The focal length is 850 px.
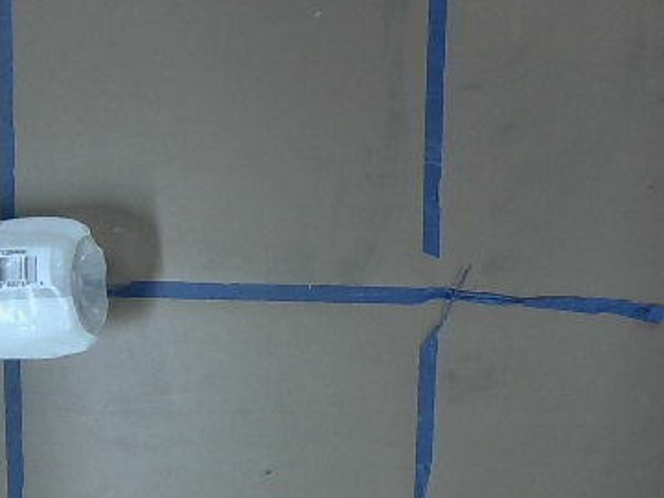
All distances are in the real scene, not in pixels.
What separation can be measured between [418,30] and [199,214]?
0.161 metres

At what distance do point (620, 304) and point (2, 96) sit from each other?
371mm

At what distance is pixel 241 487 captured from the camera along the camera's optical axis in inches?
20.01

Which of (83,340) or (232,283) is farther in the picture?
(232,283)

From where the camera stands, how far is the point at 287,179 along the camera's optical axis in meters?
0.490

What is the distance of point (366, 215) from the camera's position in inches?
19.23

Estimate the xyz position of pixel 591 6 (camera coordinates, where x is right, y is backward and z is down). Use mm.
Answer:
(144, -469, -135)

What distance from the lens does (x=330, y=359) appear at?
49.7cm

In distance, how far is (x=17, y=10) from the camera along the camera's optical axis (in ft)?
1.610

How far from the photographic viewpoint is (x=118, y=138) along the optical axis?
0.494m

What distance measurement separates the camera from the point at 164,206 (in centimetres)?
49.6

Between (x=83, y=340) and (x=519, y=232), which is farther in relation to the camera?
(x=519, y=232)

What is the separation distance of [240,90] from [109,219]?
10.5cm

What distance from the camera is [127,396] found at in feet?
1.666

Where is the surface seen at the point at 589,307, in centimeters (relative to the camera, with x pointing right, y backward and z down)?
(14.8, -48.4, 3.4)

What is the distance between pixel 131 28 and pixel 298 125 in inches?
4.23

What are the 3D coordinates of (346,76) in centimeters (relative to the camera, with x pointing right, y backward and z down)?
(0.8, -48.2, -9.7)

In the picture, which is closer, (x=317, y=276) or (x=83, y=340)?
(x=83, y=340)

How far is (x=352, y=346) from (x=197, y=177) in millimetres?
131

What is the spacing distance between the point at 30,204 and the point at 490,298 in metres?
0.270

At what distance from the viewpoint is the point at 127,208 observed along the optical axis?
19.60 inches
